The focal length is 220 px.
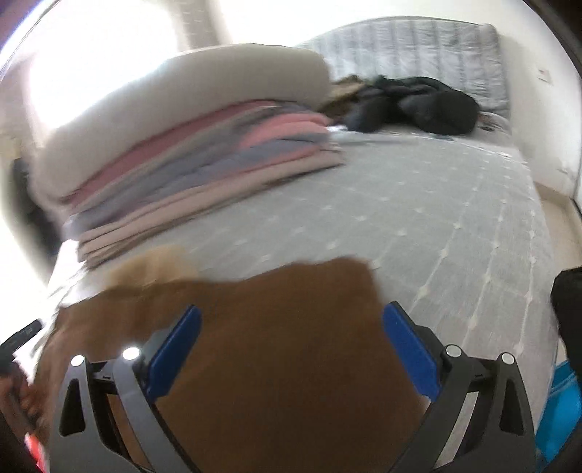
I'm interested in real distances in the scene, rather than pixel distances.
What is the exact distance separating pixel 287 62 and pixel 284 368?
2.063 feet

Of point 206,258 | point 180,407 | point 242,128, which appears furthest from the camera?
point 242,128

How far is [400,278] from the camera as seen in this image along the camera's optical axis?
0.26 metres

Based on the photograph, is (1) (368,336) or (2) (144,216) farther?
(2) (144,216)

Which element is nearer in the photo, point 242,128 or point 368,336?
point 368,336

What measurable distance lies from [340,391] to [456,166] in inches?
22.16

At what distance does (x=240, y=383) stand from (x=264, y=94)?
59.3 centimetres

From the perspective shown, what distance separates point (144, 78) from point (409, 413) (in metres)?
0.75

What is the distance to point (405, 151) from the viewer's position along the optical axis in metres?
0.55

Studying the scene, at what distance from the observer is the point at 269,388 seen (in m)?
0.17

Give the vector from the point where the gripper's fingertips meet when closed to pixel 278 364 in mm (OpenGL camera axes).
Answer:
(-14, -74, -54)

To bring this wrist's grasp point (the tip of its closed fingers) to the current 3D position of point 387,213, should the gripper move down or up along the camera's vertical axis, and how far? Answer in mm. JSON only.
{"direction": "up", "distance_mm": 87}

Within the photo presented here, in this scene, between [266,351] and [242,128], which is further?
[242,128]

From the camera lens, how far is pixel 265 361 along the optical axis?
18.7 cm

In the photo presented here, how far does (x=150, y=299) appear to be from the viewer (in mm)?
280

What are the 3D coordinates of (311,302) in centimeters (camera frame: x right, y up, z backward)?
(2.1, -6.1, -22.5)

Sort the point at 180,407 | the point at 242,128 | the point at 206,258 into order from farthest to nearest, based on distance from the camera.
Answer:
the point at 242,128
the point at 206,258
the point at 180,407

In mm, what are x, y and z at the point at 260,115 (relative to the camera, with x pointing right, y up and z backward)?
(-80, 332, -515)

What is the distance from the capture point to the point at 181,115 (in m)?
0.45

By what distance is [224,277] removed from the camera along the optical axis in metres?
0.34

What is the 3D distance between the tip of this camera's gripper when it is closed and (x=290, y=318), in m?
0.10

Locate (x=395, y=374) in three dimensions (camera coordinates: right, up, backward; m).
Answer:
(0.086, -0.109, -0.146)

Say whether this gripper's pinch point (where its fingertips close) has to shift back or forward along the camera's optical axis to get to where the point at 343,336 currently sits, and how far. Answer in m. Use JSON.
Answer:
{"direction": "forward", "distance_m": 0.058}

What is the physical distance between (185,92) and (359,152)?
50.5cm

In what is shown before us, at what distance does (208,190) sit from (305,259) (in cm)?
35.6

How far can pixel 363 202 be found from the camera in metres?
0.40

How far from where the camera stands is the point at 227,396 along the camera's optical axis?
0.16 meters
